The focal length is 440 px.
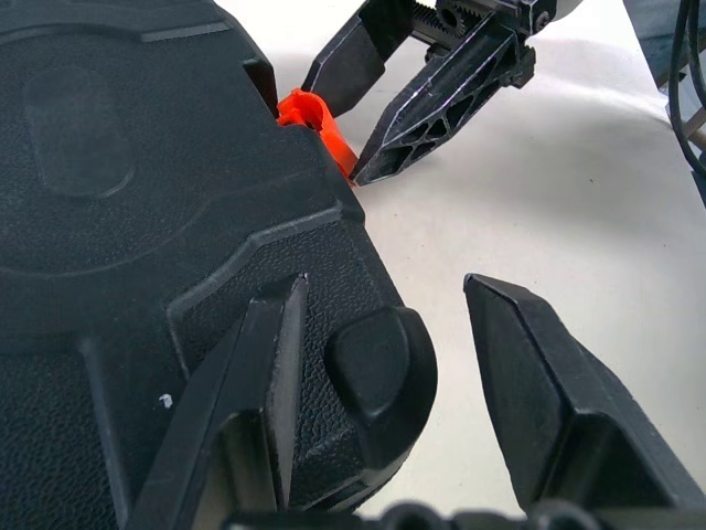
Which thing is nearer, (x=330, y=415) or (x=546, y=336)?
(x=546, y=336)

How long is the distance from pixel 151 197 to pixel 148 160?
0.013 m

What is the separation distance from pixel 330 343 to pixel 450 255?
0.094 meters

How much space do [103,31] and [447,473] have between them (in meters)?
0.178

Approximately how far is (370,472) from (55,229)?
9.5 centimetres

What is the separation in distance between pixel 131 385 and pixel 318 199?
68 millimetres

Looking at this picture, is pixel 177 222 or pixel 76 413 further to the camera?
pixel 177 222

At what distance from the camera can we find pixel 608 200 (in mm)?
218

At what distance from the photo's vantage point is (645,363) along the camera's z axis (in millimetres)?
168

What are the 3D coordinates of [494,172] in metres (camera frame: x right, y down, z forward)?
(0.070, -0.047, 0.216)

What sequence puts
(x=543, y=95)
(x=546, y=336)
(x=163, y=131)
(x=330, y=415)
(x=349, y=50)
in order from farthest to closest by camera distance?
1. (x=543, y=95)
2. (x=349, y=50)
3. (x=163, y=131)
4. (x=330, y=415)
5. (x=546, y=336)

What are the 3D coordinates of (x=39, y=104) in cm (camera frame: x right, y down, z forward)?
(-9.1, -4.7, 12.5)

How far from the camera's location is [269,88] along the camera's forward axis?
16.2 centimetres

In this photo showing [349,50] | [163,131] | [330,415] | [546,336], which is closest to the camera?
[546,336]

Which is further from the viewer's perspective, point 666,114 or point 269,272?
point 666,114

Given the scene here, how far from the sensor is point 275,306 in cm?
8.7

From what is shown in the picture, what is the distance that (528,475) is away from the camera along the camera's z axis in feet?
0.234

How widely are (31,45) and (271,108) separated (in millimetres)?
77

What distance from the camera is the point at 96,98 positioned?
0.130 meters

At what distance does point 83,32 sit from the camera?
0.471 ft

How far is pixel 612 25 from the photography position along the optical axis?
0.325m

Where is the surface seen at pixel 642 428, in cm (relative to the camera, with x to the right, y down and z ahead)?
(4.0, 2.3, 6.0)

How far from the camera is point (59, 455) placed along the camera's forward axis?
0.080m
